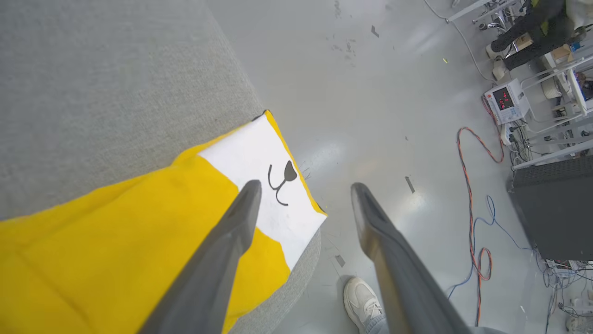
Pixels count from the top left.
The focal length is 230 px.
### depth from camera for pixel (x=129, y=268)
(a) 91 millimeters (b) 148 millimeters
b

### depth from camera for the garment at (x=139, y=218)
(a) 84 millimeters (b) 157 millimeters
b

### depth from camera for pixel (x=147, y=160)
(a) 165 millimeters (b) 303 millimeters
a

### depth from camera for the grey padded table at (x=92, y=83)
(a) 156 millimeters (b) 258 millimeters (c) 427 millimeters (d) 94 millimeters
a

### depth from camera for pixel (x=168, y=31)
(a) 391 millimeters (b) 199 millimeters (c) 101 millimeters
b

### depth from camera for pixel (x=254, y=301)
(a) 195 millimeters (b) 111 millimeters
a

